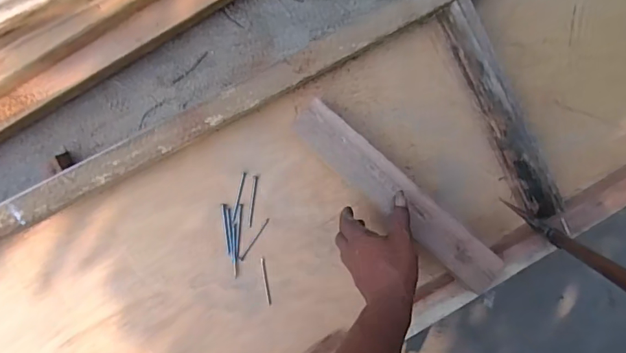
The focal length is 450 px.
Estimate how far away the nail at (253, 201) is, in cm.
63.0
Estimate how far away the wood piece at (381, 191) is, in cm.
59.3
